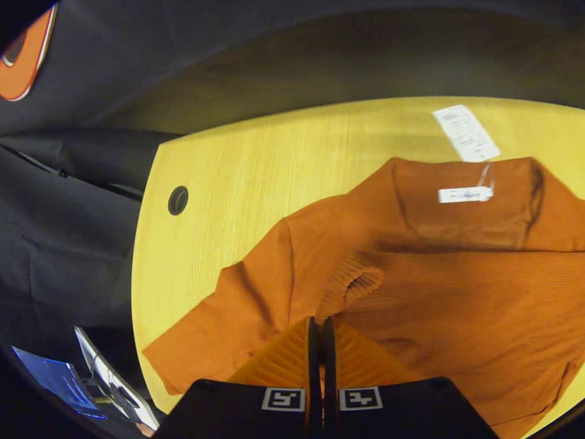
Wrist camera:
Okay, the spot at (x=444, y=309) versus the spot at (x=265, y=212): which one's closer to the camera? The spot at (x=444, y=309)
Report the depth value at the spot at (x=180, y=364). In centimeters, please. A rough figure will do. Around 33 cm
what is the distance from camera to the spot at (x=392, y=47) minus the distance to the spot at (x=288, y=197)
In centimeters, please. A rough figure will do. Around -16 cm
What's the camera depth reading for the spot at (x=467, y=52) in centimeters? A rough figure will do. Around 13 cm
